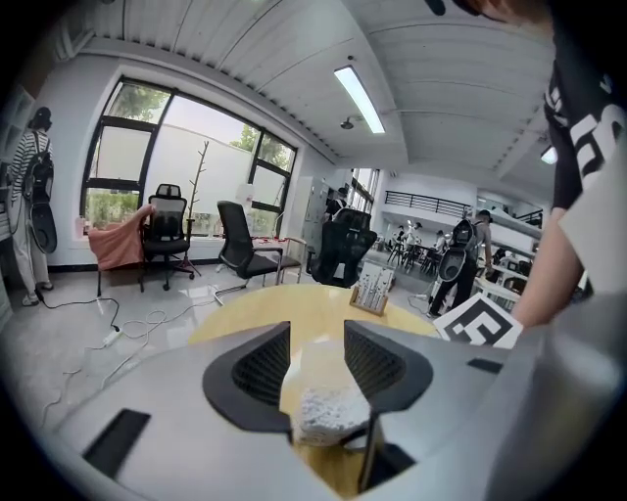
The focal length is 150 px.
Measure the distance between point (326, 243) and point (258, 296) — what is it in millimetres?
1044

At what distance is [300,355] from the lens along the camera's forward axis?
0.220m

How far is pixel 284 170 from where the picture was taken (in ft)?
9.777

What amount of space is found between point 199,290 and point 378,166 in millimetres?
4075

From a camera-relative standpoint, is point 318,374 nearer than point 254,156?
Yes

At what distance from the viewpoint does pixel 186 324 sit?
0.894 m

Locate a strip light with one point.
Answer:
(358,99)

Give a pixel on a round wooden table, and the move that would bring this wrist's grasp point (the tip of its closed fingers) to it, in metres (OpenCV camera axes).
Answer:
[295, 304], offset (-0.061, 0.092, 0.260)

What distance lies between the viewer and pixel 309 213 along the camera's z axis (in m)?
2.930

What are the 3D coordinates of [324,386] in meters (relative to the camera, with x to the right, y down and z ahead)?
(0.013, 0.201, 0.171)

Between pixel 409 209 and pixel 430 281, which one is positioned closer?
pixel 430 281

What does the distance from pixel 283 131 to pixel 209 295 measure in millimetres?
2992

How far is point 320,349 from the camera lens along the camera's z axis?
0.241m

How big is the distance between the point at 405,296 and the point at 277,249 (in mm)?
2427

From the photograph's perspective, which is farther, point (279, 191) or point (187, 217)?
point (279, 191)

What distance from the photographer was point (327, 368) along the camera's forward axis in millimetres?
203

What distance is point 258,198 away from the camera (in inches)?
108.64

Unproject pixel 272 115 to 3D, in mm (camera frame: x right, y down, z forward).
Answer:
(-747, -2339, 2010)

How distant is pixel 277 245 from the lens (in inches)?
94.57
